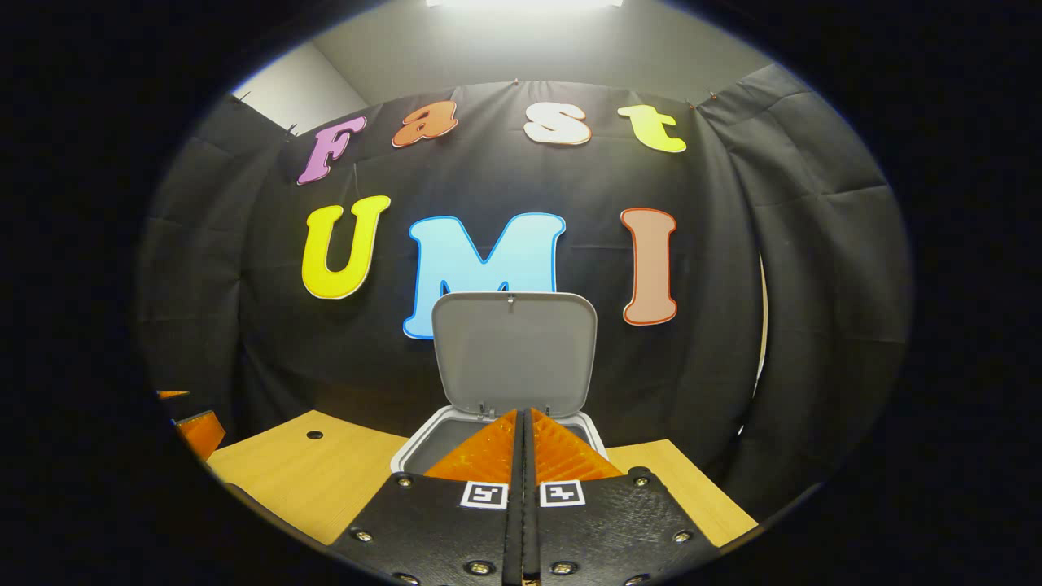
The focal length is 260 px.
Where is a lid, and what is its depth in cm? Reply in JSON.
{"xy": [515, 338], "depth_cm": 32.6}
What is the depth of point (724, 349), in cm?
53.9
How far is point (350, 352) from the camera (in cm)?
57.0
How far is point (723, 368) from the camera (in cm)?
53.7
